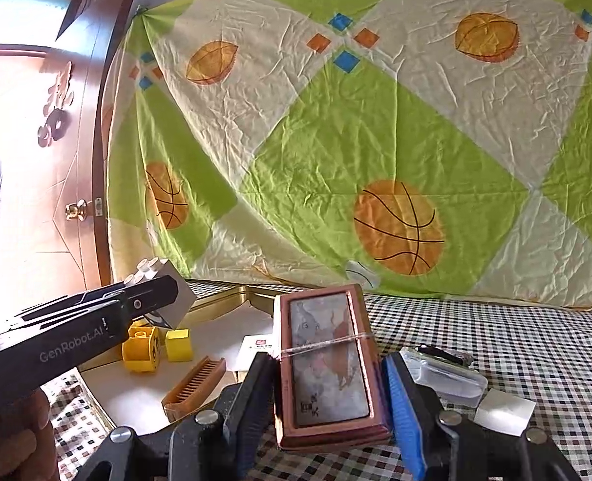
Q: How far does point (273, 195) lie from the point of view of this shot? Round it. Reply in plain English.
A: Relative to the camera, point (273, 195) sits at a depth of 56 cm.
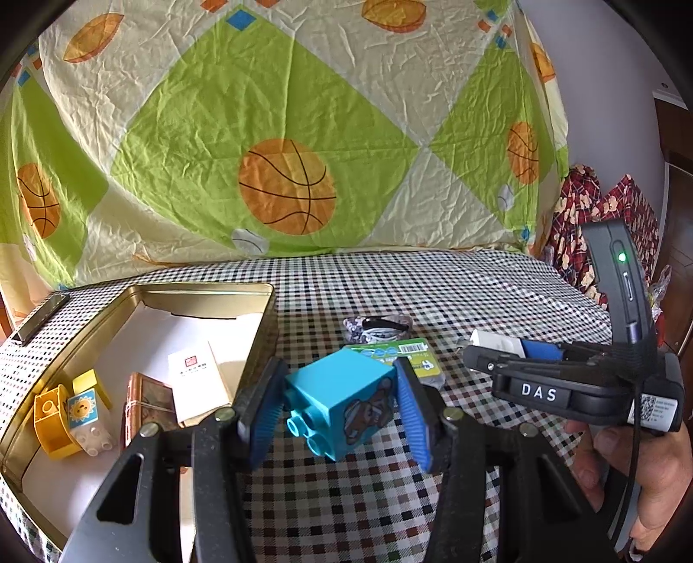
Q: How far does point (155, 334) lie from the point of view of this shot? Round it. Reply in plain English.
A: Relative to the camera, point (155, 334) sits at a depth of 24 cm.
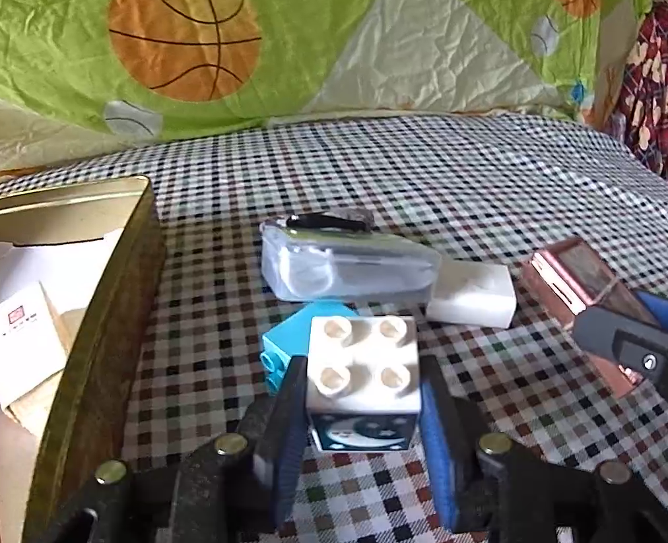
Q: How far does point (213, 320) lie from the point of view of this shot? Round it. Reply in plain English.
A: Relative to the camera, point (213, 320) sits at a depth of 21 cm.
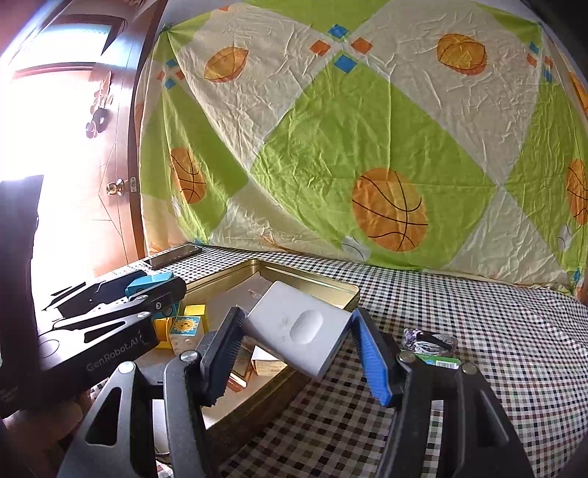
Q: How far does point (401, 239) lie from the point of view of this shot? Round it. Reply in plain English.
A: Relative to the camera, point (401, 239) sits at a depth of 40 cm.
